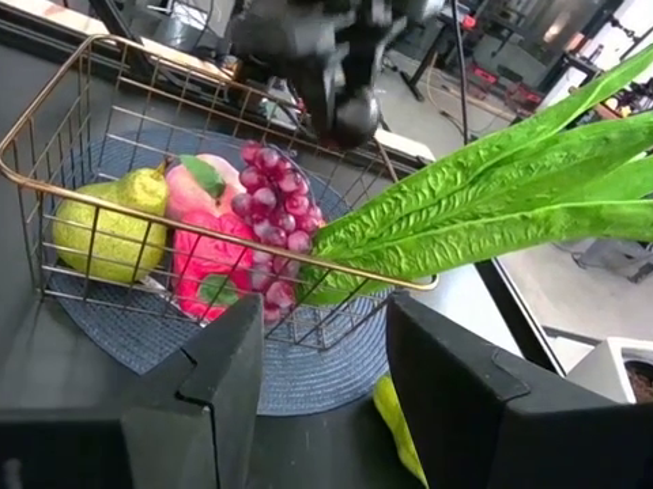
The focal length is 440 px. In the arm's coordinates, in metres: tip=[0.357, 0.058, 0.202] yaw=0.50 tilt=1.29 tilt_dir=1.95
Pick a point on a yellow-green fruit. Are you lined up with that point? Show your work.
Yellow-green fruit: at (139, 190)
Spot straight below the gripper: below the image
Gap right in the image ≈ -0.076 m
Gap up in the image ≈ 0.182 m
Image right, in the arm's axes = (cos(yaw), sin(yaw)) = (cos(0.50), sin(0.50)) = (0.878, 0.479)
Image up, in the arm's axes = (-sin(yaw), cos(yaw)) = (-0.479, 0.878)
Move = gap right · image right + gap up · image up = -0.076 · (0.878, 0.479) + 0.182 · (-0.479, 0.878) = (-0.154, 0.123) m
Target = tip + move = (0.357, 0.058) + (-0.154, 0.123) = (0.203, 0.181) m
Distance to move = √((-0.154)² + 0.123²) = 0.197 m
Lined up (within 0.02 m)? 0.197 ≥ 0.02, so no
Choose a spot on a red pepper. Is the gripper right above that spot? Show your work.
Red pepper: at (211, 260)
Spot straight below the gripper: below the image
Gap right in the image ≈ -0.015 m
Gap up in the image ≈ 0.168 m
Image right, in the arm's axes = (cos(yaw), sin(yaw)) = (cos(0.50), sin(0.50)) = (0.878, 0.479)
Image up, in the arm's axes = (-sin(yaw), cos(yaw)) = (-0.479, 0.878)
Move = gap right · image right + gap up · image up = -0.015 · (0.878, 0.479) + 0.168 · (-0.479, 0.878) = (-0.094, 0.140) m
Target = tip + move = (0.357, 0.058) + (-0.094, 0.140) = (0.263, 0.198) m
Distance to move = √((-0.094)² + 0.140²) = 0.169 m
Lined up (within 0.02 m)? 0.169 ≥ 0.02, so no
